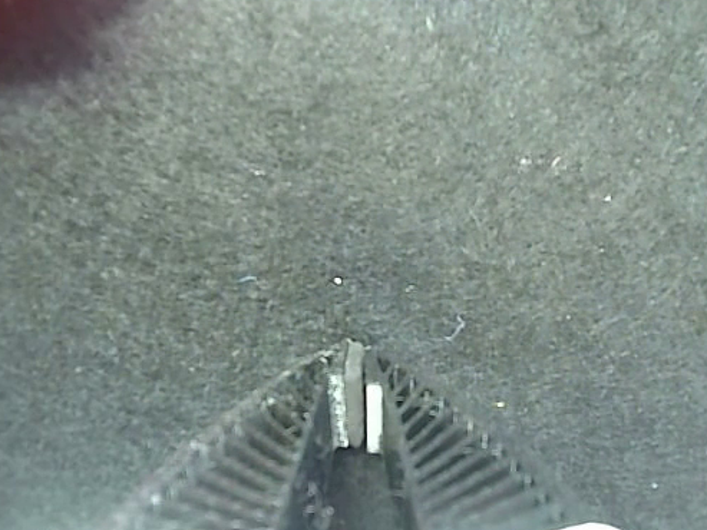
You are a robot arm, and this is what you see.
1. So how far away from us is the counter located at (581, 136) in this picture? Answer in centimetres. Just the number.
10.3
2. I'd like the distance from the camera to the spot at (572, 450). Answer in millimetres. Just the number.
114
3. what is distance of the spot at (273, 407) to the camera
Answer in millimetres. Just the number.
102
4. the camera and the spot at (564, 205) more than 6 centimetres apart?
yes
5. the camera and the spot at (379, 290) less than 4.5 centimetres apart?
no
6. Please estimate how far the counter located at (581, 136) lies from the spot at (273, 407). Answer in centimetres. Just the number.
6.6
